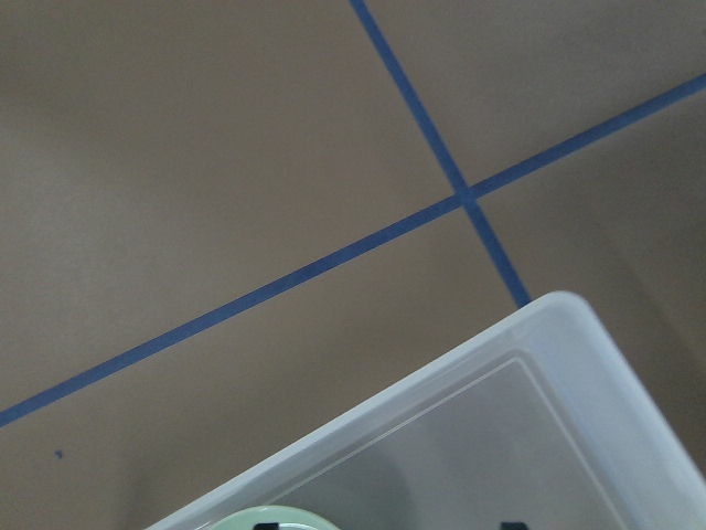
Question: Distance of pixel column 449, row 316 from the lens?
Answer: 336mm from the camera.

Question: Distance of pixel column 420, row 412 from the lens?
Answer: 321mm from the camera.

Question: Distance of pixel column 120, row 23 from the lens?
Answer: 432mm from the camera.

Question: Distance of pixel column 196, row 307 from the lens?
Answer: 357mm from the camera.

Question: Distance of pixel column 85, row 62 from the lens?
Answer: 425mm from the camera.

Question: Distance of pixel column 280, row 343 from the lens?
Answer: 344mm from the camera.

